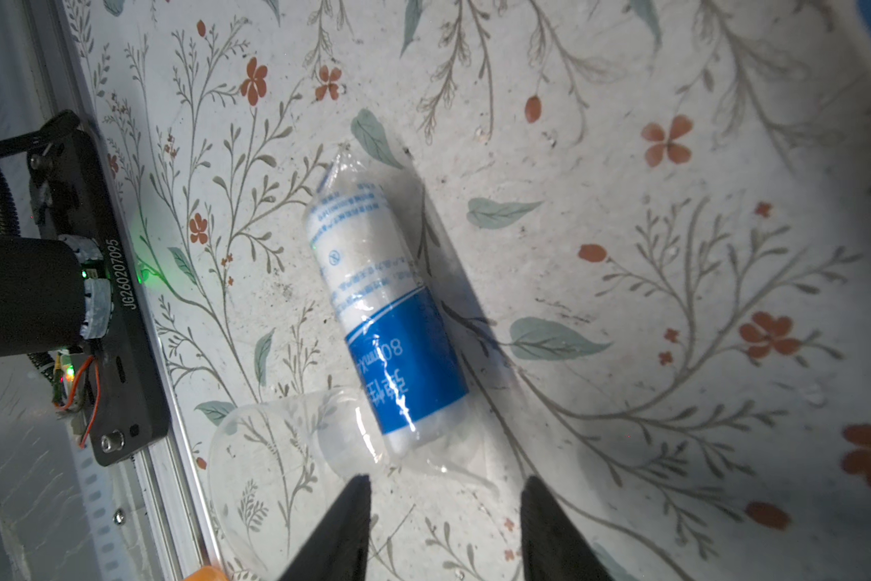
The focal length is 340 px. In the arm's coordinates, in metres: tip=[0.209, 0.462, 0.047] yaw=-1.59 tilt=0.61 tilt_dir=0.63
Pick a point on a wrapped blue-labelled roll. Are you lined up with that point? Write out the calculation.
Wrapped blue-labelled roll: pixel (377, 297)
Spot straight below the gripper: (479, 444)
Offset right in the image ≈ -0.025 m
Offset up in the image ≈ 0.051 m
Image right, in the arm's axes = (cos(yaw), sin(yaw)) = (cos(-1.59), sin(-1.59)) = (-0.019, -1.000)
Image up, in the arm's axes = (-sin(yaw), cos(yaw)) = (1.000, -0.019)
Move = offset right * image right + offset up * image up = -0.025 * (-0.019, -1.000) + 0.051 * (1.000, -0.019) = (0.051, 0.024) m
Goal = tip + move = (0.209, 0.462) + (0.051, 0.024) = (0.260, 0.486) m
Distance to move = sqrt(0.051^2 + 0.024^2) = 0.056 m
Lined up (within 0.02 m)? 0.056 >= 0.02, so no
